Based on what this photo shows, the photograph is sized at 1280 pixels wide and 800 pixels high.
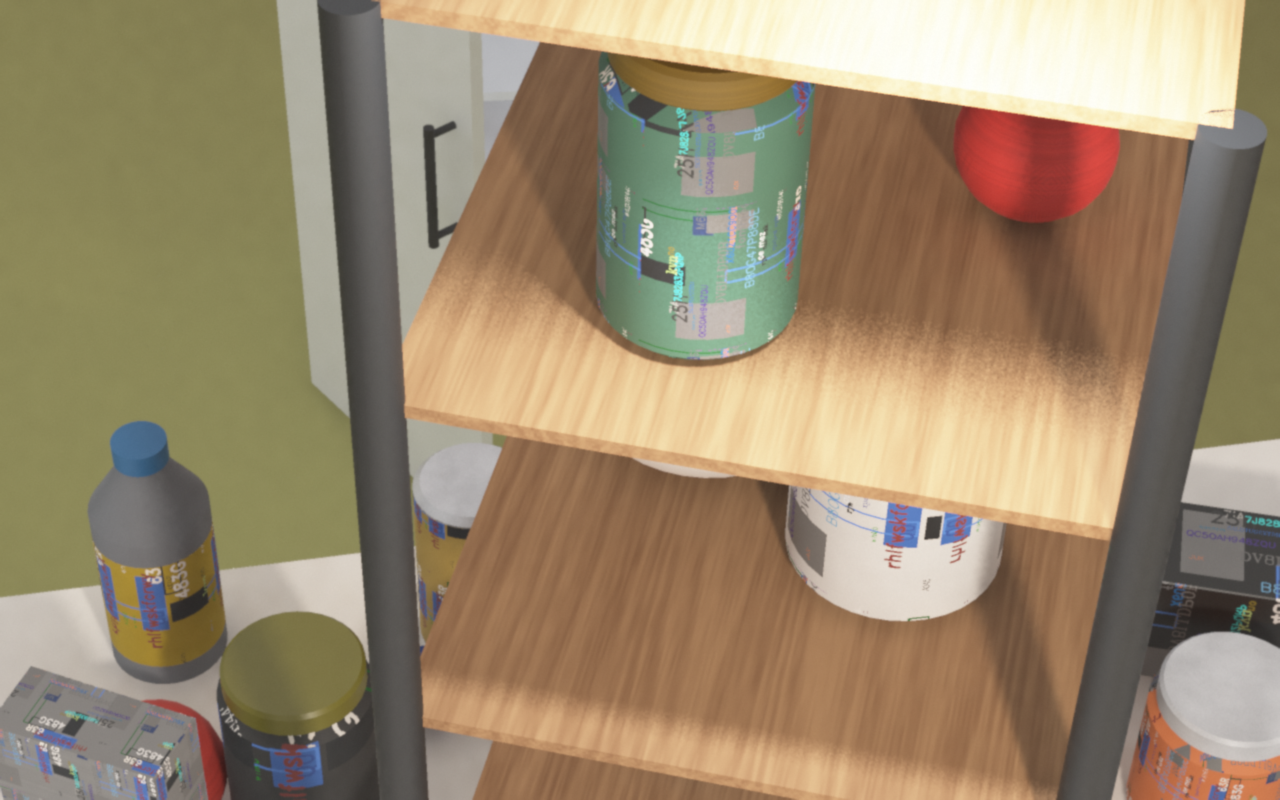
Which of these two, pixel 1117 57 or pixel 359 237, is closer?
pixel 1117 57

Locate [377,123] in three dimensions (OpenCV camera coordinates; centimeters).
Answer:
(-8.1, -8.6, 78.5)

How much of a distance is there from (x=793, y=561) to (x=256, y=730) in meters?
0.354

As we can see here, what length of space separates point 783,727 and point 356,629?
0.531 metres

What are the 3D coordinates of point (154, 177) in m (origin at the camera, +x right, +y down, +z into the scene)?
(-0.624, -0.286, 3.256)

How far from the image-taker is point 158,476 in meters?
1.356

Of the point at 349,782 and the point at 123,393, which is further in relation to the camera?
the point at 123,393

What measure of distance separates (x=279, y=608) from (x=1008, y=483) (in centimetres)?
71.8

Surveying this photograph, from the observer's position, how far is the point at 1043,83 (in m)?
0.736

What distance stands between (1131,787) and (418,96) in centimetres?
129.0

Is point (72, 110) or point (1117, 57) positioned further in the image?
point (72, 110)

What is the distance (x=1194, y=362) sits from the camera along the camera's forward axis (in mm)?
770

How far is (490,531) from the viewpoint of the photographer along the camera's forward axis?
41.71 inches

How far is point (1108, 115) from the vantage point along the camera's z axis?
72.8 cm

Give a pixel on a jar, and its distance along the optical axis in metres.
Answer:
(297, 711), 1.255 metres

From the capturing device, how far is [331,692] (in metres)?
1.264

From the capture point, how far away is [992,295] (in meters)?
0.922

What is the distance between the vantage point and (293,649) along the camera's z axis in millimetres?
1284
